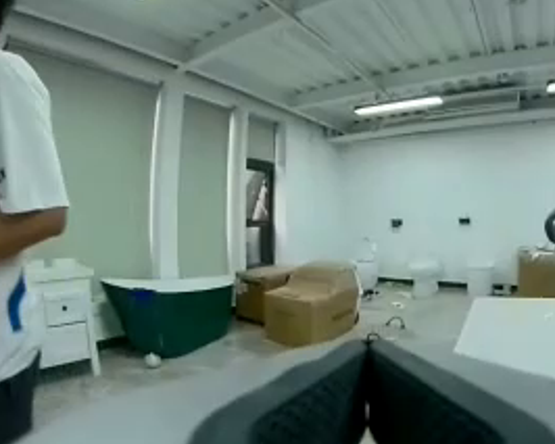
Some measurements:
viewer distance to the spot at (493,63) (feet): 8.0
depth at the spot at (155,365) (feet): 7.9
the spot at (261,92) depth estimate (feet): 12.3
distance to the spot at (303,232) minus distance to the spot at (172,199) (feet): 4.9
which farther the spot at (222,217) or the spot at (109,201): spot at (222,217)
